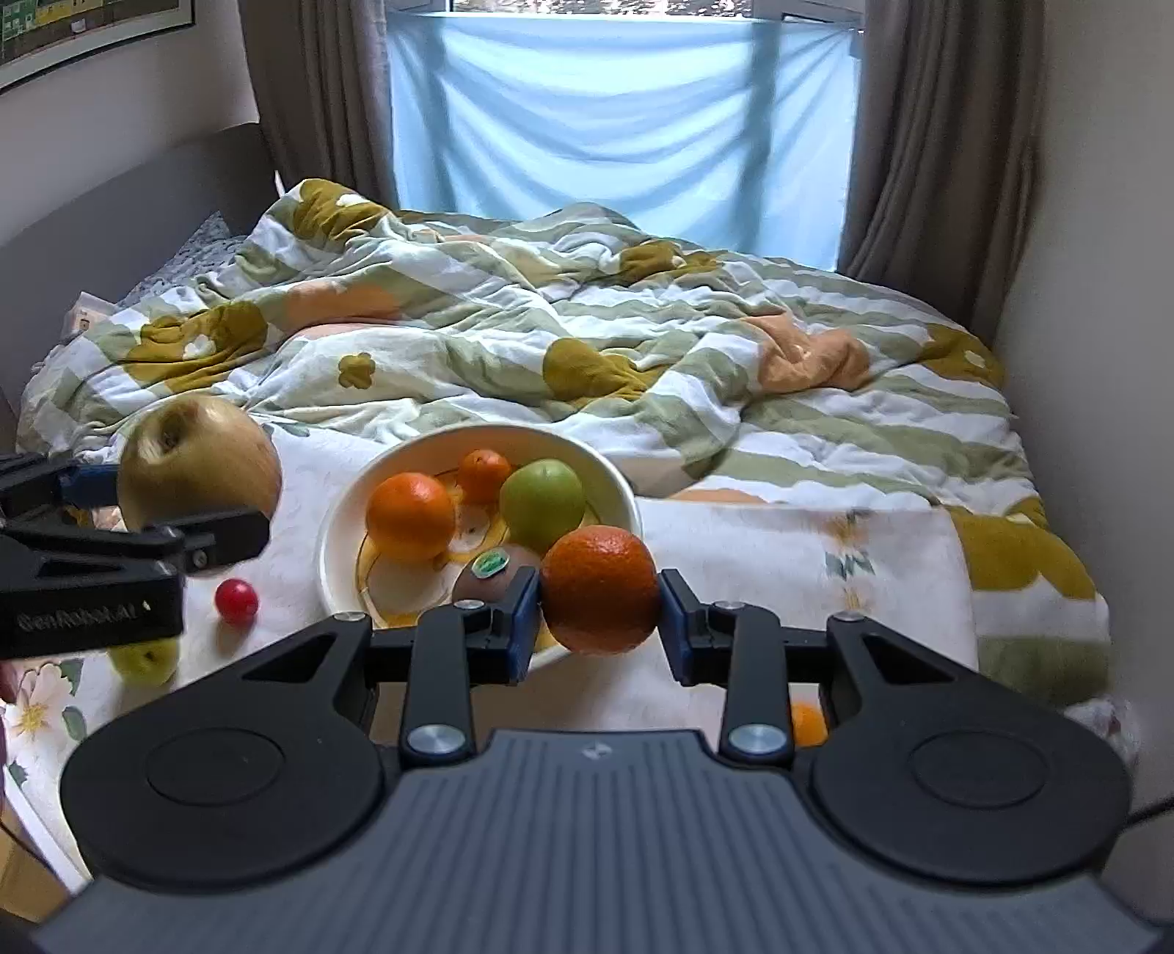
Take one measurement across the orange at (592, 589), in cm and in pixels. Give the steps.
True size ≈ 2.6 cm
Opposite edges: (541, 593), (658, 586)
Apparent size = √((658 - 541)² + (593 - 586)²) = 117 px
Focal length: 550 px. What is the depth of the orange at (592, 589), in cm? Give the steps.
Depth = focal length × true size / apparent size = 550 × 2.6 / 117 = 12.2 cm
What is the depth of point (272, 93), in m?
1.142
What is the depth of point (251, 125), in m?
1.180
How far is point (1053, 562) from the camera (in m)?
0.388
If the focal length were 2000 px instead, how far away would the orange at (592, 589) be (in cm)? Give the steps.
Depth = focal length × true size / apparent size = 2000 × 2.6 / 117 = 44.4 cm
